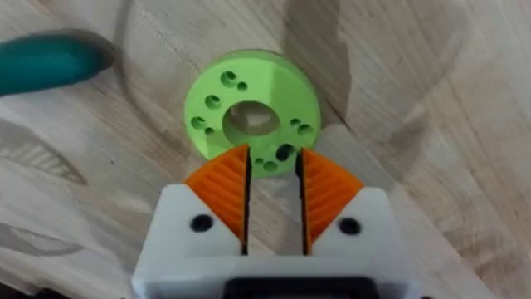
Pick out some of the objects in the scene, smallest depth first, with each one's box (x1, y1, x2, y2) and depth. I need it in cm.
teal screwdriver handle: [0, 33, 111, 96], 16.9 cm
green plastic disc: [184, 51, 321, 177], 17.5 cm

